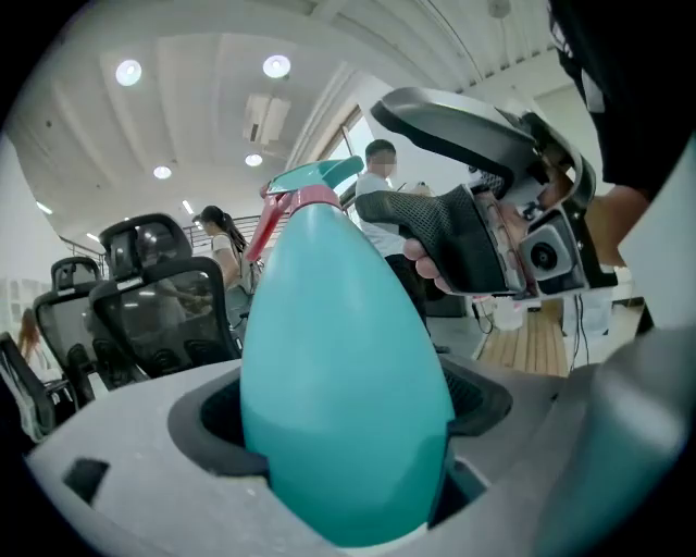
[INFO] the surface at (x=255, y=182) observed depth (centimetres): 470.7
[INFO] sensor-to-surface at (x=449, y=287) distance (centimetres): 10.5
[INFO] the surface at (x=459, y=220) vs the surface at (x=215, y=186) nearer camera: surface at (x=459, y=220)
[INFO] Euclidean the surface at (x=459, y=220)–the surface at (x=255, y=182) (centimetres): 651.7
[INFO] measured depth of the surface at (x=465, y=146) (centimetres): 4.9
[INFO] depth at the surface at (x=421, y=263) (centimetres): 11.2
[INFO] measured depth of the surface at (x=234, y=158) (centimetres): 377.8
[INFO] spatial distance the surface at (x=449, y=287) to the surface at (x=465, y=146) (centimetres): 8.7
